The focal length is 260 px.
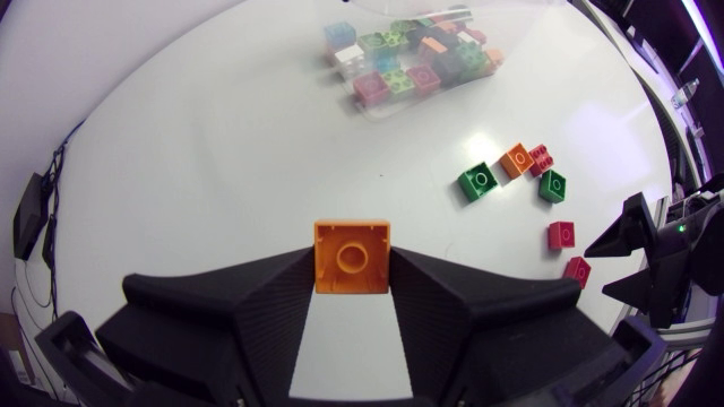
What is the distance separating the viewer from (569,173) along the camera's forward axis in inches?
10.58

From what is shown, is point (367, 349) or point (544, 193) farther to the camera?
point (544, 193)

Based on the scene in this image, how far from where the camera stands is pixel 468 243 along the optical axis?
24.3cm

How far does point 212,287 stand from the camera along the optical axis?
0.05 meters

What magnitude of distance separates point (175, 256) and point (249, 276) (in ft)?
0.83

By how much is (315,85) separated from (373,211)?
0.18 m

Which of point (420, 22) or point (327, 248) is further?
point (420, 22)

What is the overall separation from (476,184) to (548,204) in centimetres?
12.2

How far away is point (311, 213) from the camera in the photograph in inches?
10.04

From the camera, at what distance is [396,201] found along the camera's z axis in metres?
0.26

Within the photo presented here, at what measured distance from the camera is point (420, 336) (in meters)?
0.07

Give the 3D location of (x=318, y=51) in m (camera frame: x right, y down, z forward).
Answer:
(-0.047, -0.190, 0.330)

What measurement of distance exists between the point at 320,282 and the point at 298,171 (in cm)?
18.0

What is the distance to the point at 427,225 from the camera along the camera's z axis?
0.25 meters

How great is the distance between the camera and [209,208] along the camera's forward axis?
256 mm

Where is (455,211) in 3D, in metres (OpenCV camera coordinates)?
(0.110, 0.029, 0.255)

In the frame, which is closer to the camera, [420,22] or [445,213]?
[420,22]

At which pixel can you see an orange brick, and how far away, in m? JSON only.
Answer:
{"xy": [352, 257], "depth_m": 0.105}
